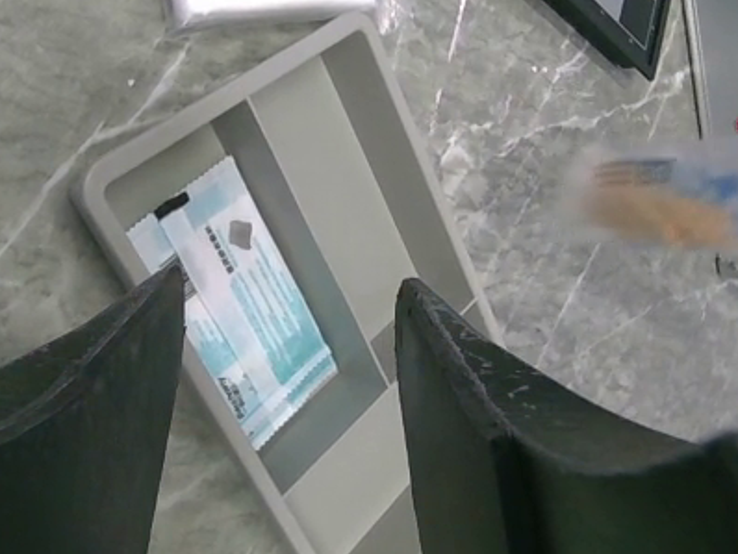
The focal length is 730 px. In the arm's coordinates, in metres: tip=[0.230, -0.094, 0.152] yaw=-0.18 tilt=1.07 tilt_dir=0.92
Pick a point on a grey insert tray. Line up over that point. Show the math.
Grey insert tray: at (314, 125)
Going straight down, the gripper lands at: (50, 254)
Error right in the picture: about 0.117 m
Error up in the picture: about 0.057 m
Picture right, in the arm's axes = (cos(yaw), sin(yaw)) = (cos(-0.18), sin(-0.18)) = (0.984, -0.179)
Picture up, in the arm's axes = (-sin(yaw), cos(yaw)) = (0.179, 0.984)
Move = error right * picture right + error up * picture up = 0.117 * (0.984, -0.179) + 0.057 * (0.179, 0.984) = (0.125, 0.035) m
New position = tip + move = (0.230, -0.094) + (0.125, 0.035) = (0.355, -0.059) m
Length of the move = sqrt(0.125^2 + 0.035^2) = 0.130 m
Lined up before moving (within 0.02 m)? 0.130 >= 0.02, so no
